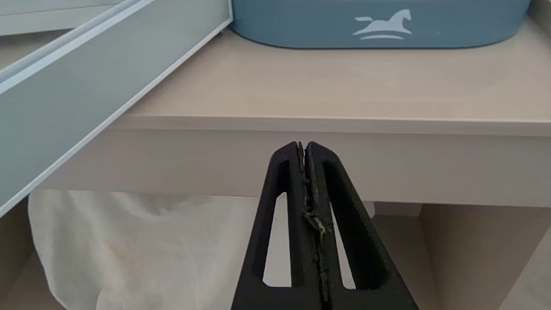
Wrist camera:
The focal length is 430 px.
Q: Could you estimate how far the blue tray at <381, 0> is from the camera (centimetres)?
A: 41.2 cm
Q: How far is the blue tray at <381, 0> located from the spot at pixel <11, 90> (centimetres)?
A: 32.3 cm
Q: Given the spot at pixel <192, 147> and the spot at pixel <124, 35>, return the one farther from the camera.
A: the spot at pixel <192, 147>
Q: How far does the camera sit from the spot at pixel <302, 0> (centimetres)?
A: 41.7 cm
